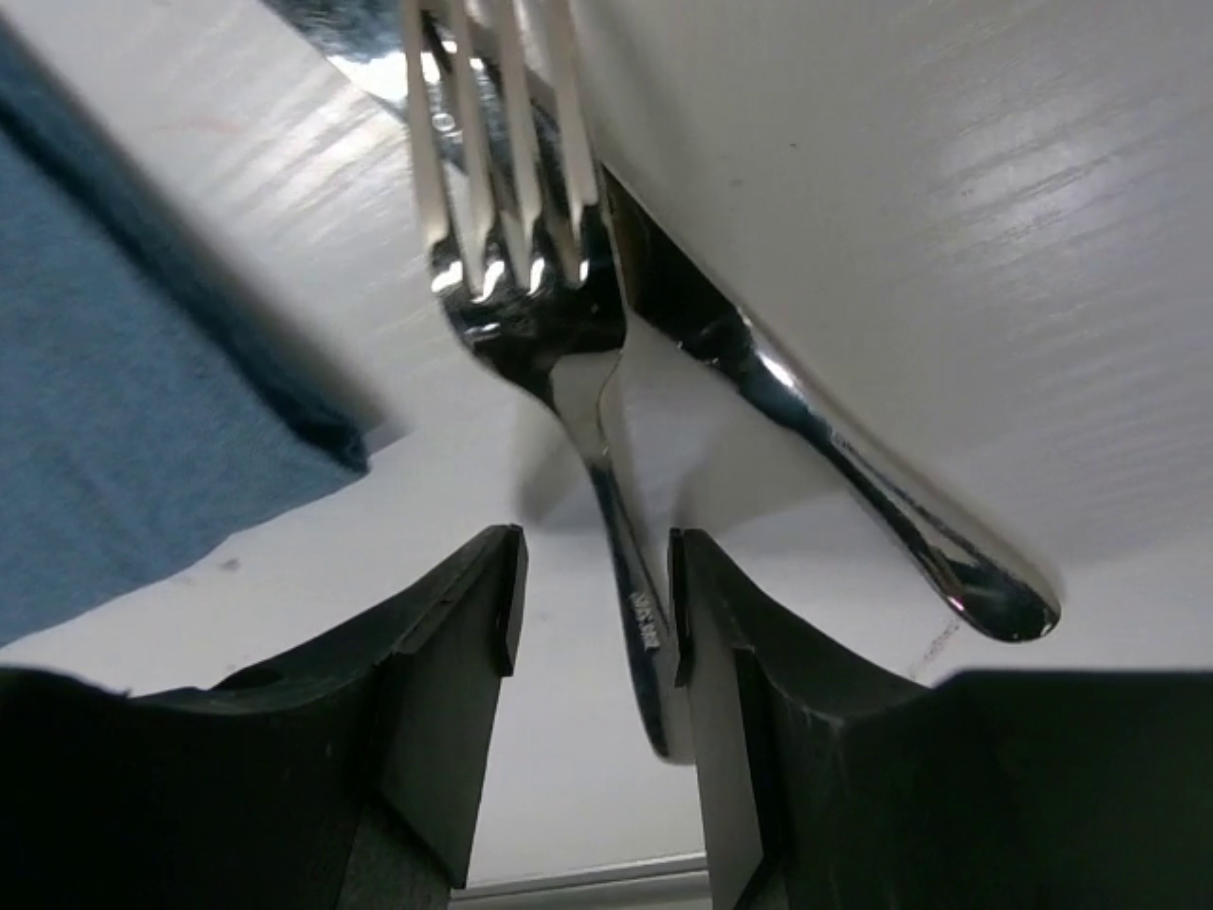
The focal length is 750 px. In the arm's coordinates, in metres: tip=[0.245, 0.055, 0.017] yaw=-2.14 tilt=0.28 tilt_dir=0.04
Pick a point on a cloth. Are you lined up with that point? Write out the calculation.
Cloth: pixel (158, 435)
Spot straight below the gripper: (598, 529)
Gap right in the image ≈ -0.084 m
Gap up in the image ≈ 0.022 m
Image right, in the arm's axes = (cos(yaw), sin(yaw)) = (cos(-2.14), sin(-2.14)) = (-0.539, -0.842)
Image up, in the arm's axes = (-sin(yaw), cos(yaw)) = (0.842, -0.539)
Move = gap right * image right + gap up * image up = -0.084 * (-0.539, -0.842) + 0.022 * (0.842, -0.539) = (0.064, 0.059) m
Target = tip + move = (0.245, 0.055) + (0.064, 0.059) = (0.309, 0.114) m
Length of the move = sqrt(0.064^2 + 0.059^2) = 0.087 m
Lined up (within 0.02 m)? 0.087 >= 0.02, so no
